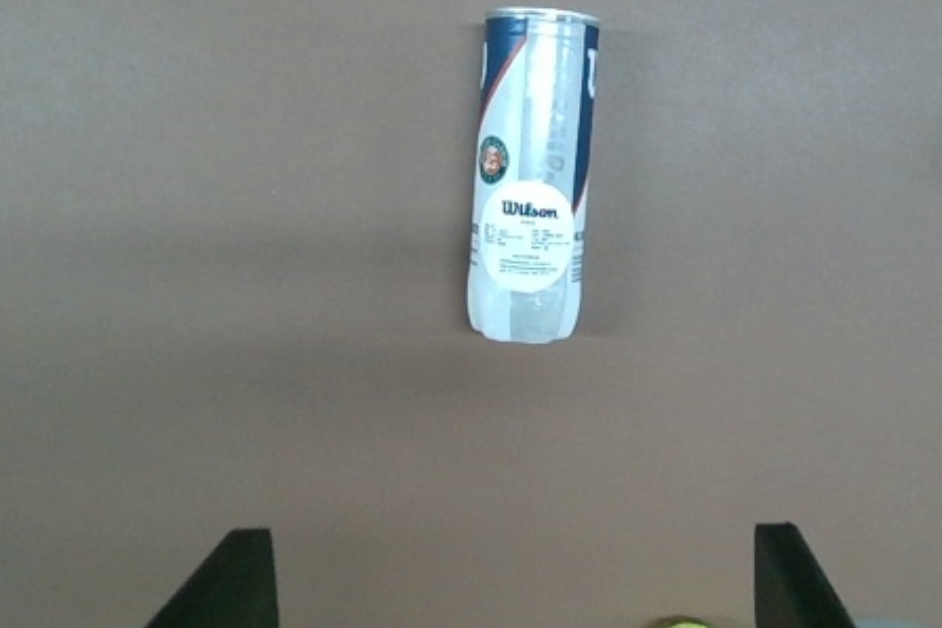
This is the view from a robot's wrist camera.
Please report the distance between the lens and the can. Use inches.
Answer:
about 19.9 in
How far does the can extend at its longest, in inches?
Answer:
about 8.2 in
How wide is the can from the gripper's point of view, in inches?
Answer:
about 2.8 in
